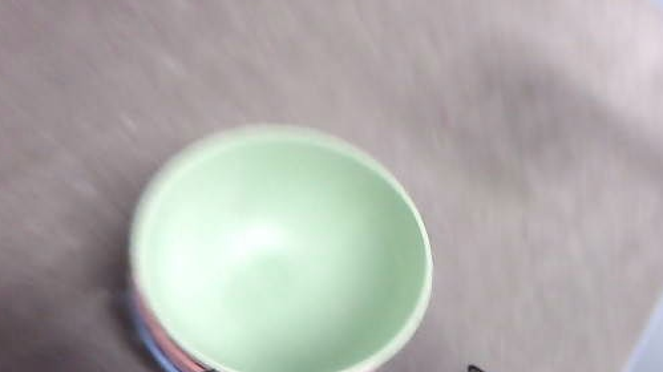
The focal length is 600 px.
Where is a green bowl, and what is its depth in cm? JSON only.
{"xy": [281, 254], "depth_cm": 39.6}
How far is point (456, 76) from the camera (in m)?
0.594
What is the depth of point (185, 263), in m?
0.353
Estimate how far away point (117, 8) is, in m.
0.526
